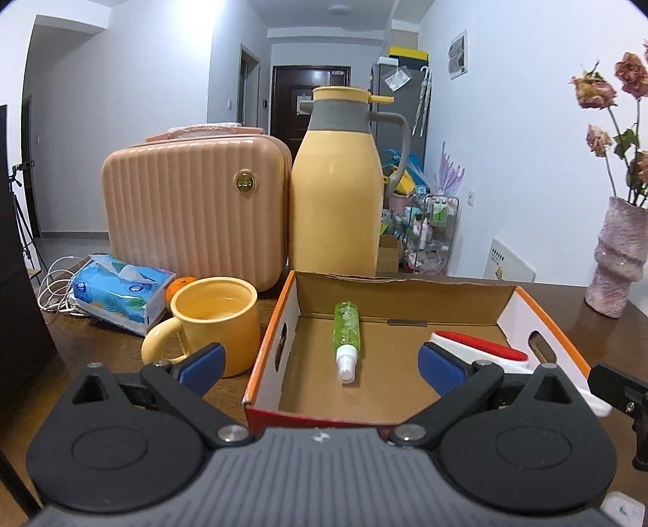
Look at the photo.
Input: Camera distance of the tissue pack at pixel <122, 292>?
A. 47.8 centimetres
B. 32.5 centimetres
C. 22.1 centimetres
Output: B
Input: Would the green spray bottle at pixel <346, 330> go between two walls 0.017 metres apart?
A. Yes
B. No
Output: B
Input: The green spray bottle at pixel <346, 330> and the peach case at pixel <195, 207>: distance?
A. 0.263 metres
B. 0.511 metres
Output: A
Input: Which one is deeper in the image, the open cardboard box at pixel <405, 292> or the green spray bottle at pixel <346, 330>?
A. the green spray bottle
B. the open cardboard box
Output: B
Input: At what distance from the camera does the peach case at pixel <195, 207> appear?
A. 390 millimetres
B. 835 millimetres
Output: A
